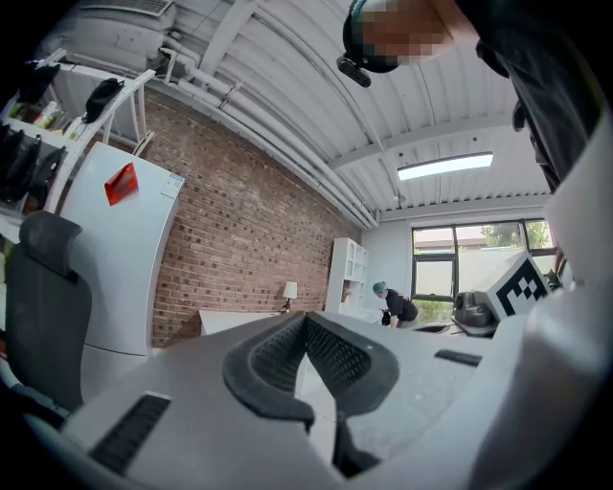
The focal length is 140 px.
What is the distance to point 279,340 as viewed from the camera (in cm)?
8.0

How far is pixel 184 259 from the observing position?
0.95 meters

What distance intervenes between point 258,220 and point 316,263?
1.11 meters

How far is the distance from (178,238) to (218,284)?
0.52 meters

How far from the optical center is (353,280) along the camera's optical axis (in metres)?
2.43

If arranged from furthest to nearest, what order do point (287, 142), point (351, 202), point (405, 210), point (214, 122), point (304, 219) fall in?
point (405, 210) → point (351, 202) → point (304, 219) → point (287, 142) → point (214, 122)

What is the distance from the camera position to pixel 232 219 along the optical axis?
126.4 centimetres

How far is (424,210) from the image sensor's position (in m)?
2.65

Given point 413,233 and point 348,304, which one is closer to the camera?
point 348,304

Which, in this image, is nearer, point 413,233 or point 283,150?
point 283,150

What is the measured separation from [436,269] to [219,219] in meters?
4.07

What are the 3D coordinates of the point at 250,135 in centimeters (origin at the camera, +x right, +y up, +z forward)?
(-59.4, 112.4, 122.6)

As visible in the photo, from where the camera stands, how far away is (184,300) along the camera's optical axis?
0.92 metres

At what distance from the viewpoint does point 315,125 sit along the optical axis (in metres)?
1.47

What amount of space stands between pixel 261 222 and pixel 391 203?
280.7cm

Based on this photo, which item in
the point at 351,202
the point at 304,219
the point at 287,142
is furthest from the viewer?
the point at 351,202

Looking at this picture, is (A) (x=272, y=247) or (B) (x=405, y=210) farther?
(B) (x=405, y=210)

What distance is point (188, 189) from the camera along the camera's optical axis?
0.96 meters

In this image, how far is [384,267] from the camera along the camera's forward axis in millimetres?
3017

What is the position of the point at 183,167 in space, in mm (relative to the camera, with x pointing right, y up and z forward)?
(-1054, 653, 909)

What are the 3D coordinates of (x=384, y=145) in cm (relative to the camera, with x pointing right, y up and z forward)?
(93.2, 120.0, 144.2)

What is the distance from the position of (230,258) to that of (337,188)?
183.4 cm

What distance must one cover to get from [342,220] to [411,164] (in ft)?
5.16
